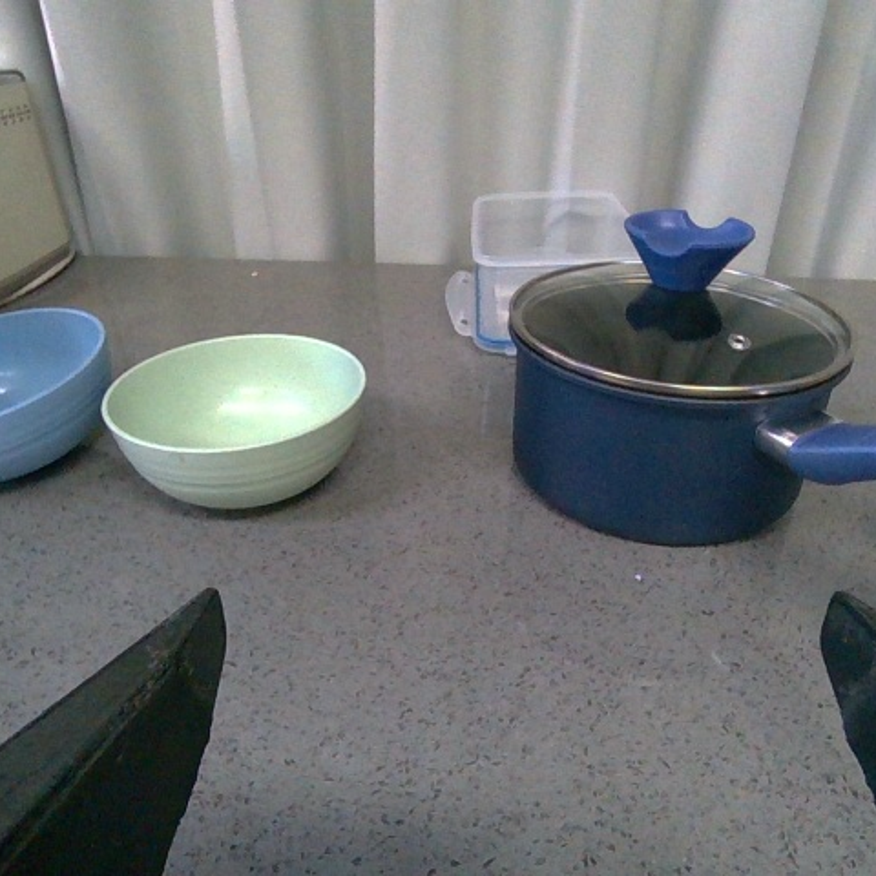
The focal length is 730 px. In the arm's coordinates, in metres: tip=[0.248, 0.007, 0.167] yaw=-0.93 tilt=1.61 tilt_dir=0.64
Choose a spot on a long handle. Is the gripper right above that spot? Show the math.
Long handle: pixel (827, 451)
Where the gripper would land: below the image
Offset right in the image ≈ 0.140 m
Offset up in the image ≈ 0.176 m
Image right, in the arm's axes = (cos(yaw), sin(yaw)) = (cos(-0.93), sin(-0.93)) = (0.598, -0.802)
Image up, in the arm's axes = (-sin(yaw), cos(yaw)) = (0.802, 0.598)
Move = offset right · image right + offset up · image up = 0.140 · (0.598, -0.802) + 0.176 · (0.802, 0.598) = (0.225, -0.007) m
Target = tip + move = (0.248, 0.007) + (0.225, -0.007) = (0.473, 0.000) m
Distance to move = √(0.225² + (-0.007)²) = 0.225 m
Lined up (within 0.02 m)? 0.225 ≥ 0.02, so no
